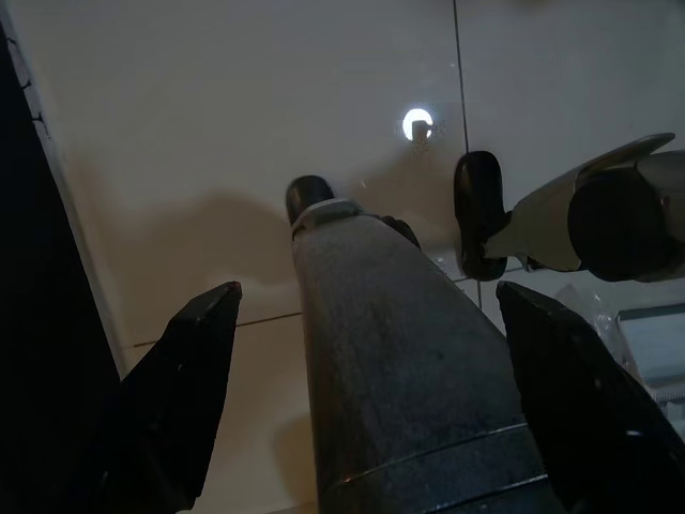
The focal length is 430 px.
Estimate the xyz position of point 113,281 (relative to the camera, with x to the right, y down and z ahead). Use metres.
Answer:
(-0.314, 0.032, 0.584)

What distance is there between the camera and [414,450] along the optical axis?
96mm

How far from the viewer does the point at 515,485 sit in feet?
0.290

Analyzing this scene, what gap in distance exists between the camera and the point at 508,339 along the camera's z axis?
103mm

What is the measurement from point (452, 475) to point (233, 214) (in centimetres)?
53.1

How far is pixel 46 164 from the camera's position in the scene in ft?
1.699

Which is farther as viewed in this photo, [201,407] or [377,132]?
[377,132]

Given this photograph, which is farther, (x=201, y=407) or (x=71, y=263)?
(x=71, y=263)

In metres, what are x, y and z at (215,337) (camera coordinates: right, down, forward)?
(-0.028, 0.017, 0.093)

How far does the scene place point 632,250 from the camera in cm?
27.7

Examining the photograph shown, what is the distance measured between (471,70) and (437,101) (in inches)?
2.42

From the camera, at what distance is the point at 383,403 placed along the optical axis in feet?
0.353

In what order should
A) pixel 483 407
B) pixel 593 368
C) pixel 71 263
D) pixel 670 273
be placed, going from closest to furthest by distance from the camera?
pixel 593 368 < pixel 483 407 < pixel 670 273 < pixel 71 263

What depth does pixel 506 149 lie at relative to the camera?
1.993 feet

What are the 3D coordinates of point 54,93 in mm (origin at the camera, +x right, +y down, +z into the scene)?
(-358, -203, 523)

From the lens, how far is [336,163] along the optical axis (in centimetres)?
58.7

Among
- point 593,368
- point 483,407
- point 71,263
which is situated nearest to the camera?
point 593,368

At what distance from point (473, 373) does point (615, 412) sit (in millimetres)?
45

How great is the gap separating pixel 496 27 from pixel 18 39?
59.5 cm

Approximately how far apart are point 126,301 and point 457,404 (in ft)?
1.930

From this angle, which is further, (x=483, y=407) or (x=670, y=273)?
(x=670, y=273)

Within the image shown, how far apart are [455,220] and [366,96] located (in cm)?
21.7

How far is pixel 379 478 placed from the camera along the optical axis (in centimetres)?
9.3
